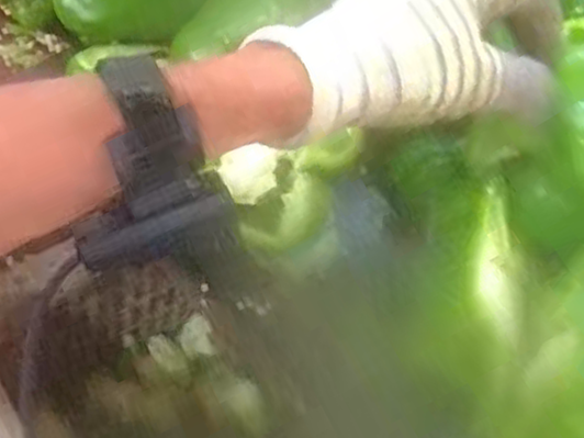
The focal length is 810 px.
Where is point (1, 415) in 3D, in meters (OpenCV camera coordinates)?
(-0.169, 0.114, 0.463)

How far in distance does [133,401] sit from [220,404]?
72 mm

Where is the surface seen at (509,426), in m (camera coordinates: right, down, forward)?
(0.094, 0.091, 0.398)

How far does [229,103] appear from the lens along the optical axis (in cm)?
30.4

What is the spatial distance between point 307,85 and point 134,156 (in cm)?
7.3

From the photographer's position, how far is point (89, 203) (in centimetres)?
30.1

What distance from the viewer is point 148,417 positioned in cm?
67.6

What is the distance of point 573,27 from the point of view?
1.409 ft

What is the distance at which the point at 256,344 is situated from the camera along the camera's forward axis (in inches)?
27.78

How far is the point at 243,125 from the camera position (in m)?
0.313

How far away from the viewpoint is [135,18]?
47.6 cm

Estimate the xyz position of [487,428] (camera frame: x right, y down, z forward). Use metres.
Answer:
(0.086, 0.093, 0.401)

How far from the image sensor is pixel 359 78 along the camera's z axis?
0.321 m

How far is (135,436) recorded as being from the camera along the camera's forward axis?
66.9 cm
